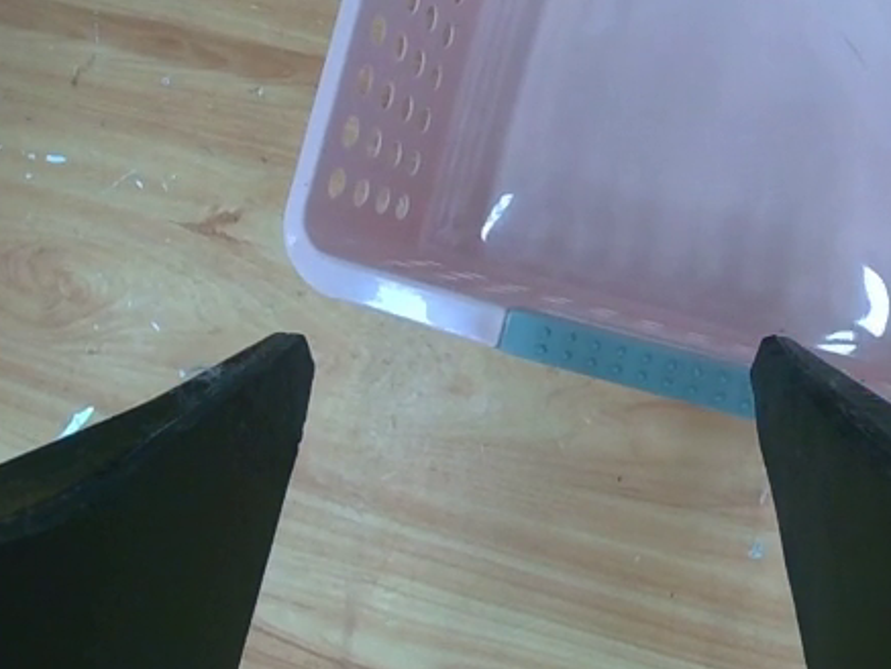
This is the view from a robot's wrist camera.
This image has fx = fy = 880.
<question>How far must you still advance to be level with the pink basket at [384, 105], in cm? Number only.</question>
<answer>11.7</answer>
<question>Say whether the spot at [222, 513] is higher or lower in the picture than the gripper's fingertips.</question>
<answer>Lower.</answer>
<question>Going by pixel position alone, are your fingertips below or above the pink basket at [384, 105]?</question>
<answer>Below.</answer>
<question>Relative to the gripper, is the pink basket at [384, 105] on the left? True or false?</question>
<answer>True.</answer>
